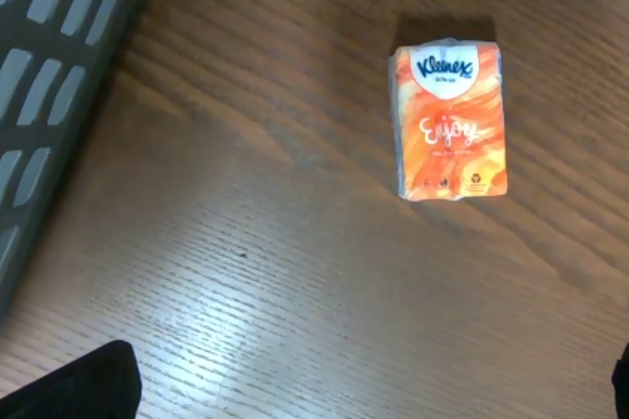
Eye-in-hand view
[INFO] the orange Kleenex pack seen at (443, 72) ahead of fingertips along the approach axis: 16.2 cm
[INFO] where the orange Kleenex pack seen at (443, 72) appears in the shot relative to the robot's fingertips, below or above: above
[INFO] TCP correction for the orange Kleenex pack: 3.4 cm to the right; 2.6 cm up
